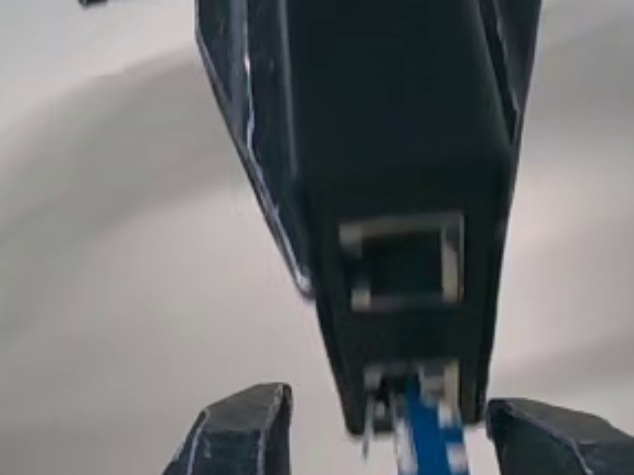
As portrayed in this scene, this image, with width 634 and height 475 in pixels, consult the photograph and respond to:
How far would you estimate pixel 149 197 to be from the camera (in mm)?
307

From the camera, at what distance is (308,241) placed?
0.264 feet

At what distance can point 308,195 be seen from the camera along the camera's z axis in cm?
7.7

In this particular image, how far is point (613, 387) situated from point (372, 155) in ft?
0.48

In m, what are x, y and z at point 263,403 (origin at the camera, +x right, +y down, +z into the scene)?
(-0.006, 0.018, 0.091)

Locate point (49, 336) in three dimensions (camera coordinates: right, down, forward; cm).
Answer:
(-8.6, 3.2, 27.9)

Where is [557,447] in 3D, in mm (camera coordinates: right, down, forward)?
(23, 20, 80)

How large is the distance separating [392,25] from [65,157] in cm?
27.1

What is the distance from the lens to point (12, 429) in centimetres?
25.9

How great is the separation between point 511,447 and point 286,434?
0.03 meters

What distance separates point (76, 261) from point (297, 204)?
23.4cm

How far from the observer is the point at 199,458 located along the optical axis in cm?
7.6

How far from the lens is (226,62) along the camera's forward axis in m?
0.10

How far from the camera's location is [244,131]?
0.10 meters

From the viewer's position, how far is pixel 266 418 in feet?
0.28

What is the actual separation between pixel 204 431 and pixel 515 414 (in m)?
0.04

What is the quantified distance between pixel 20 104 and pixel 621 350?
0.26m

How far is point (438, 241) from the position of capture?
81 mm
